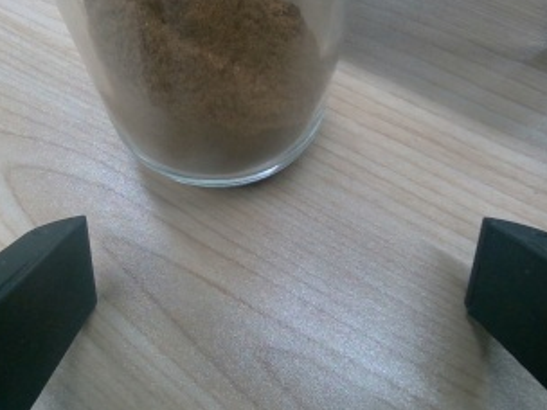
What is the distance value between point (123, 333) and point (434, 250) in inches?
2.72

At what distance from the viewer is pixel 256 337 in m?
0.079

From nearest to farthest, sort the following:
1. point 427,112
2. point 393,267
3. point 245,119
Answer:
1. point 245,119
2. point 393,267
3. point 427,112

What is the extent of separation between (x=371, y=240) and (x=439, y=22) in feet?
0.259

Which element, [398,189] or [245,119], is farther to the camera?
[398,189]

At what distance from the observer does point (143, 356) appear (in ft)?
0.247

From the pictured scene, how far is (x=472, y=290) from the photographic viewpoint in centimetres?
8.2

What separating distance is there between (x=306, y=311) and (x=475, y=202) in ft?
0.160

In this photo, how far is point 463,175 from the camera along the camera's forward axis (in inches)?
3.89

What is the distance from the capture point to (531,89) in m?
0.113

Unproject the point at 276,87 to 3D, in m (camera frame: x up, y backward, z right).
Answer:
(0.019, -0.063, 0.000)

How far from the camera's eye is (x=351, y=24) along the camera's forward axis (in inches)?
4.81

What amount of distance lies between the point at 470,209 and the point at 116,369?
0.279 ft

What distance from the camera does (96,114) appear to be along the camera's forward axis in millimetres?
101

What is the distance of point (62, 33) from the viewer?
11.5cm

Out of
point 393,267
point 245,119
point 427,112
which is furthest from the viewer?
point 427,112

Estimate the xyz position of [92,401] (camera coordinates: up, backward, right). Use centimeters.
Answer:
(-3.7, -7.1, -3.4)

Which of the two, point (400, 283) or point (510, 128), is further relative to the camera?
point (510, 128)

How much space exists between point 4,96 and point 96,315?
0.069 meters

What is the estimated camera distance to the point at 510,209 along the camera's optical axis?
0.312 feet

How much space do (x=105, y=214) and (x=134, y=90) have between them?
0.130 ft

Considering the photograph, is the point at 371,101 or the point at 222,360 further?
the point at 371,101

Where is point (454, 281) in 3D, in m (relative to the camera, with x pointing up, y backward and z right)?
(-0.016, -0.086, 0.038)
